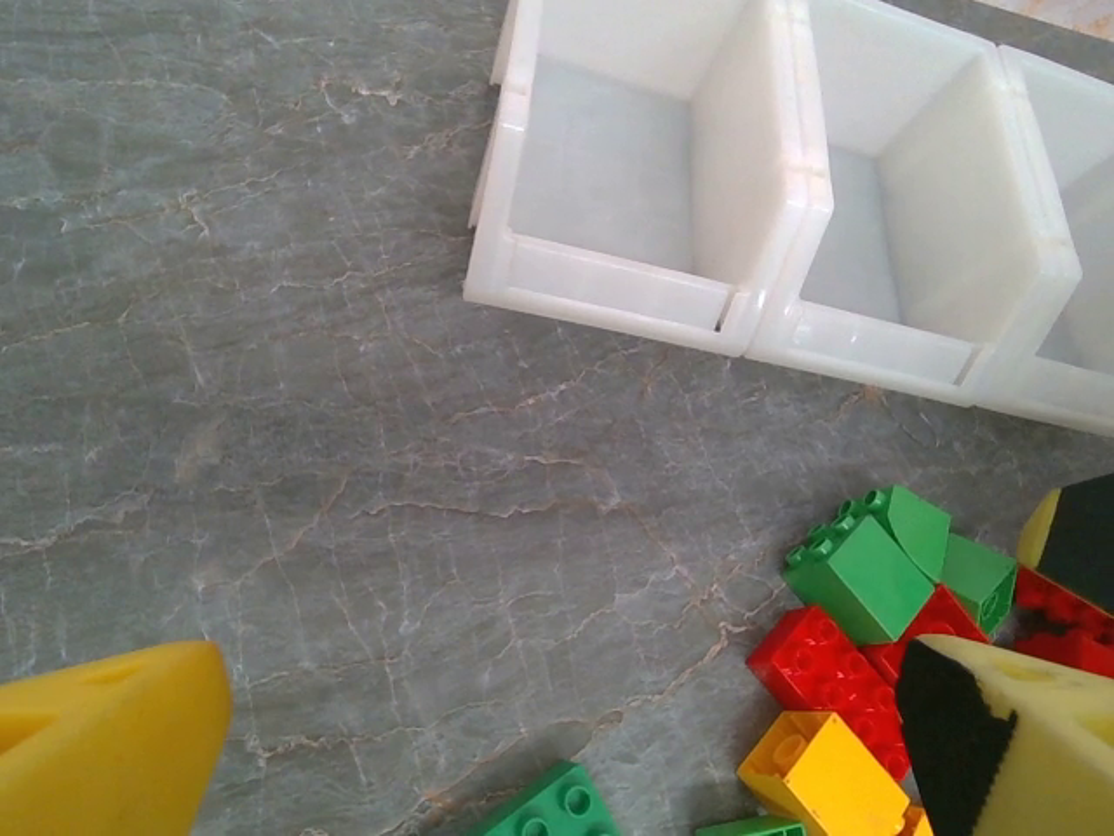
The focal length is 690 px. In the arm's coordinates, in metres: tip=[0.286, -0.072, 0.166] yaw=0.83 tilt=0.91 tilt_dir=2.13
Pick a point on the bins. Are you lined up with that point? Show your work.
Bins: at (766, 175)
Spot straight below the gripper: (416, 702)
Gap right in the picture ≈ 0.118 m
Gap up in the picture ≈ 0.196 m
Picture right, in the arm's axes = (cos(yaw), sin(yaw)) = (cos(0.83), sin(0.83)) = (0.675, 0.738)
Picture up, in the arm's axes = (-sin(yaw), cos(yaw)) = (-0.738, 0.675)
Move = gap right · picture right + gap up · picture up = 0.118 · (0.675, 0.738) + 0.196 · (-0.738, 0.675) = (-0.065, 0.219) m
Target = tip + move = (0.286, -0.072) + (-0.065, 0.219) = (0.221, 0.147) m
Distance to move = √((-0.065)² + 0.219²) = 0.228 m
Lined up (within 0.02 m)? 0.228 ≥ 0.02, so no
